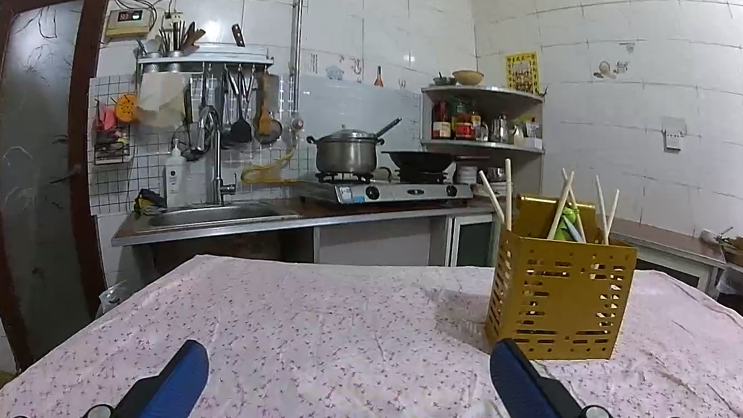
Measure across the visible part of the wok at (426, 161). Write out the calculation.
True size ≈ 27.0 cm
Endpoints: (392, 159), (450, 163)
Size in pixels = sqrt((450 - 392)^2 + (163 - 159)^2) = 58 px
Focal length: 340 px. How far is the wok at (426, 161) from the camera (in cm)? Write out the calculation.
Distance = focal length * true size / size in pixels = 340 * 27.0 / 58 = 158.3 cm
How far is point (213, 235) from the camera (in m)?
0.894
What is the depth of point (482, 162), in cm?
198.2
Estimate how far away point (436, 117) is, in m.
1.889
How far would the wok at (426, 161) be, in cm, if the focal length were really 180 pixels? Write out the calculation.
Distance = focal length * true size / size in pixels = 180 * 27.0 / 58 = 83.8 cm
